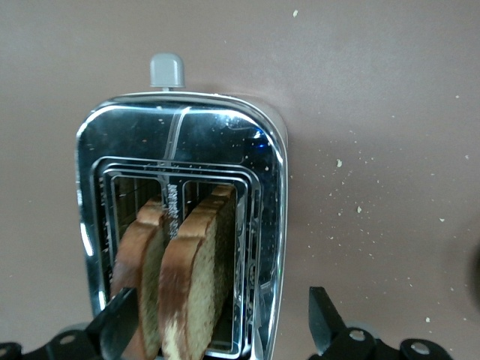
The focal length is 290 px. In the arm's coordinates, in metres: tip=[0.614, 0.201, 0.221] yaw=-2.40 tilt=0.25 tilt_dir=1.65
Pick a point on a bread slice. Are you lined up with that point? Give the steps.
Bread slice: pixel (196, 281)
Where the gripper would land: (236, 255)
Offset right in the image ≈ -0.020 m
Offset up in the image ≈ -0.003 m
Image right, in the arm's axes = (cos(yaw), sin(yaw)) = (cos(-2.40), sin(-2.40)) = (-0.737, -0.675)
Image up, in the arm's axes = (-sin(yaw), cos(yaw)) = (0.675, -0.737)
Move = offset right * image right + offset up * image up = -0.020 * (-0.737, -0.675) + (-0.003) * (0.675, -0.737) = (0.013, 0.016) m
Goal = tip + move = (0.614, 0.201) + (0.013, 0.016) = (0.627, 0.217) m
Length of the move = sqrt(0.013^2 + 0.016^2) = 0.021 m
Lined up (within 0.02 m)? 0.021 >= 0.02, so no
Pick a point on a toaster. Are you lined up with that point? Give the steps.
Toaster: pixel (170, 144)
Where the gripper would land: (236, 255)
Offset right in the image ≈ -0.039 m
Offset up in the image ≈ 0.079 m
Image right, in the arm's axes = (cos(yaw), sin(yaw)) = (cos(-2.40), sin(-2.40)) = (-0.737, -0.675)
Image up, in the arm's axes = (-sin(yaw), cos(yaw)) = (0.675, -0.737)
Move = offset right * image right + offset up * image up = -0.039 * (-0.737, -0.675) + 0.079 * (0.675, -0.737) = (0.082, -0.032) m
Goal = tip + move = (0.614, 0.201) + (0.082, -0.032) = (0.696, 0.169) m
Length of the move = sqrt(0.082^2 + (-0.032)^2) = 0.088 m
Lined up (within 0.02 m)? 0.088 >= 0.02, so no
